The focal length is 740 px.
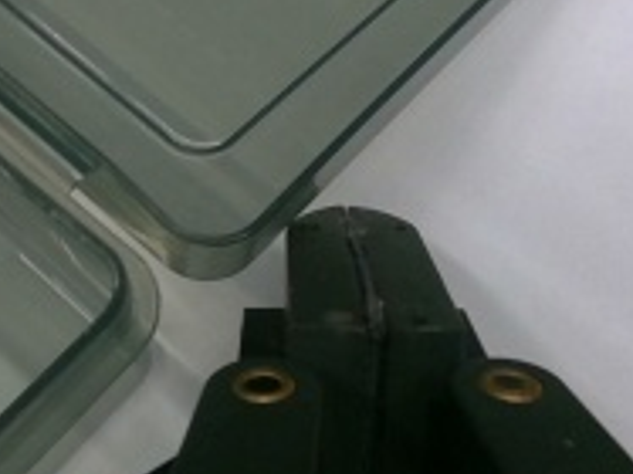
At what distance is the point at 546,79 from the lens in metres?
0.13

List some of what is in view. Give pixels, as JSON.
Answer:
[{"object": "open lid", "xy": [211, 8]}]

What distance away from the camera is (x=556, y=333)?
0.380 ft

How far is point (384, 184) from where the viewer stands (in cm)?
12.1

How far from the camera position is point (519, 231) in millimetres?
121

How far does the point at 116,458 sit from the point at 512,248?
6.8 cm

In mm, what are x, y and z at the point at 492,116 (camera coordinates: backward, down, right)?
(-128, -21, 30)

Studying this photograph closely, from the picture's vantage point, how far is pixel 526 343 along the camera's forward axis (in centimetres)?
11.5

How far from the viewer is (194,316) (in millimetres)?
111

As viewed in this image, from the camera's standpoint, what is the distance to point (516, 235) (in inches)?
4.76

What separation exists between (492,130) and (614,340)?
0.129 feet

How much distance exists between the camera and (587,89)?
0.13 m

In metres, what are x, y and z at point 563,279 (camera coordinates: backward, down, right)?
(-0.119, 0.007, 0.039)

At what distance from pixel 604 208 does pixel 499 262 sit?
0.02 metres

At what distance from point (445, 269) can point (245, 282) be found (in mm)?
32
